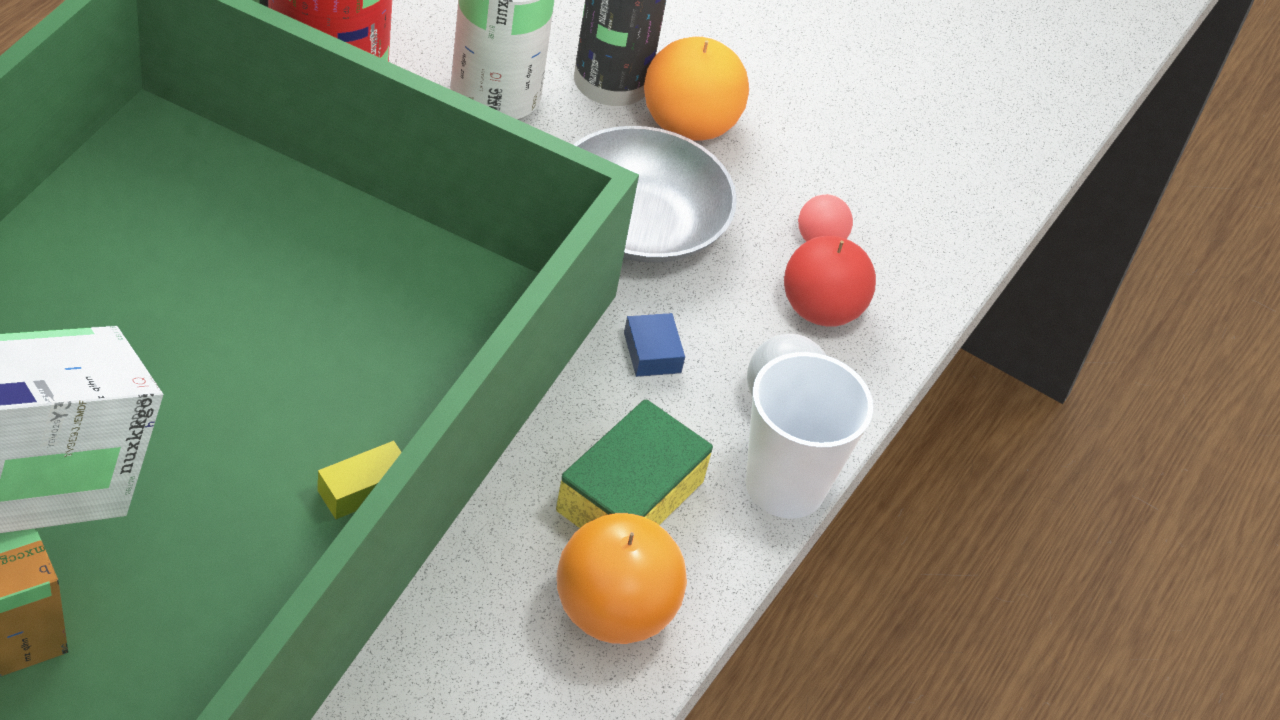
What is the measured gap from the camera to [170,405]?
1.30 m

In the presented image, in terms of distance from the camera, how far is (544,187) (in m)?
1.36

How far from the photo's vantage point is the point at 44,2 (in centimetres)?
262.1

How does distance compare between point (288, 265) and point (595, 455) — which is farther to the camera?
point (288, 265)

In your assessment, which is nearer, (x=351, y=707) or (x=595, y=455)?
(x=351, y=707)

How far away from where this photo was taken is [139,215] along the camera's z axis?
1406 millimetres

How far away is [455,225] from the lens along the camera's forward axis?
4.689 ft

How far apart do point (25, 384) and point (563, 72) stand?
1.971 ft

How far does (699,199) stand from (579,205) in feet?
0.49

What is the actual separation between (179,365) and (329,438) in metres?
0.11

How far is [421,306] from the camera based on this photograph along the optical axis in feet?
4.55

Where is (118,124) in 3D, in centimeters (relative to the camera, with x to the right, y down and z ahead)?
(-37.6, -17.0, 146.0)

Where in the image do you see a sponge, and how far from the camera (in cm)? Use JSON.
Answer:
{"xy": [635, 469], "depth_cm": 127.6}

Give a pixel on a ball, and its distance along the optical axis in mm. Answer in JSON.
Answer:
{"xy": [825, 217], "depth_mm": 1452}

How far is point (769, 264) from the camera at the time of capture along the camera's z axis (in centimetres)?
146.4

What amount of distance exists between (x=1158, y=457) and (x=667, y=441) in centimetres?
123.6

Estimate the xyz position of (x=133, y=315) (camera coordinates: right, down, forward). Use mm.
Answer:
(-337, -30, 1347)

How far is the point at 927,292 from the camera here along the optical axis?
1.47 metres
